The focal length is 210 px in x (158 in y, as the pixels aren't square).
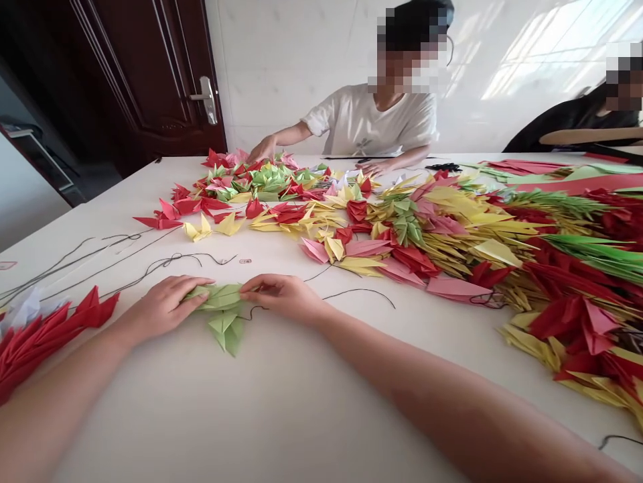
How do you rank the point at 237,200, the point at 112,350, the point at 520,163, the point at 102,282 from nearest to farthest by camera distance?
the point at 112,350 → the point at 102,282 → the point at 237,200 → the point at 520,163

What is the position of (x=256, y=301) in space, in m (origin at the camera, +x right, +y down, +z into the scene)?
(-0.082, 0.099, 0.253)

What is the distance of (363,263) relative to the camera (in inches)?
15.25

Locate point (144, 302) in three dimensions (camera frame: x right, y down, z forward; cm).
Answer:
(-21.7, 10.0, 21.3)

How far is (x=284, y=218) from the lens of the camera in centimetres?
48.8

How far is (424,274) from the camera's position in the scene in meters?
0.396

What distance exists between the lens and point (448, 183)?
0.505m

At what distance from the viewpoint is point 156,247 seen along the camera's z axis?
0.352m

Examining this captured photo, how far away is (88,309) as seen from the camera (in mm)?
210

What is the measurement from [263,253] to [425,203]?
1.130ft

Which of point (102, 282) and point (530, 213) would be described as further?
point (530, 213)

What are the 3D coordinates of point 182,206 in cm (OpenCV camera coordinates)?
(-32.7, -11.1, 43.6)

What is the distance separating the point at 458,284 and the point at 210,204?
1.744ft

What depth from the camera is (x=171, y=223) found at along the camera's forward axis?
1.332ft

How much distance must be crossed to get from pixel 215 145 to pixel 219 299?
1.828 metres

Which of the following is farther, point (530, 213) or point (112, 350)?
point (530, 213)

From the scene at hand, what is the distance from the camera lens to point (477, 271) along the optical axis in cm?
39.3

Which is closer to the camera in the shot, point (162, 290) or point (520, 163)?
point (162, 290)

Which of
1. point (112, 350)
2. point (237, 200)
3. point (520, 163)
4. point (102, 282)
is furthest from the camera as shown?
point (520, 163)

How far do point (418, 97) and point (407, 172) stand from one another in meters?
0.380

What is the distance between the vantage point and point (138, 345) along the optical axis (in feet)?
0.622

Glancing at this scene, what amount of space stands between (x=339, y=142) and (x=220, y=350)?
1117 mm

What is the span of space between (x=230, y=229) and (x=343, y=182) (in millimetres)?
379
